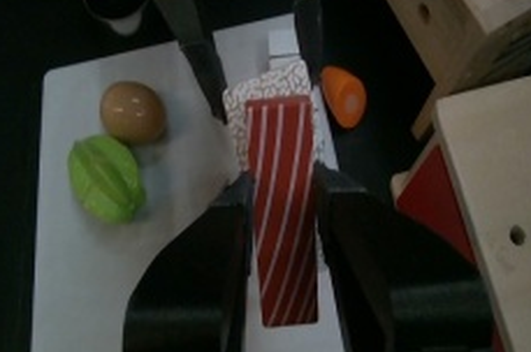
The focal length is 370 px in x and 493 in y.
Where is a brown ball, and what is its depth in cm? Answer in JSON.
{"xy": [131, 112], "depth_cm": 31.7}
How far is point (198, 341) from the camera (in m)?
0.070
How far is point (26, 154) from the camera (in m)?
0.342
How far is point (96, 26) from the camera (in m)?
0.396
